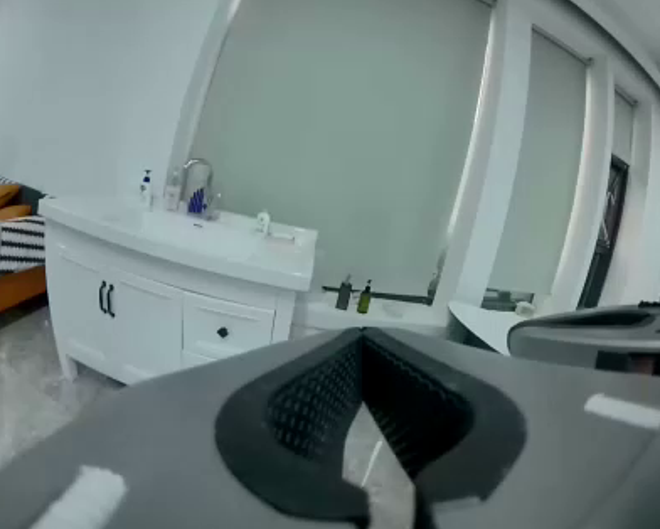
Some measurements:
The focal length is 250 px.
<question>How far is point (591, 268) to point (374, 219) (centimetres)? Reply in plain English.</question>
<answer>roughly 207.1cm</answer>
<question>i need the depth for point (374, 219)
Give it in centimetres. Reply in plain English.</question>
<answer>I'd say 137.4cm.</answer>
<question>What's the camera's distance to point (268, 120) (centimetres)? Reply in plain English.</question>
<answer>I'd say 117.9cm.</answer>
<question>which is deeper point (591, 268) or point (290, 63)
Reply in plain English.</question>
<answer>Probably point (591, 268).</answer>
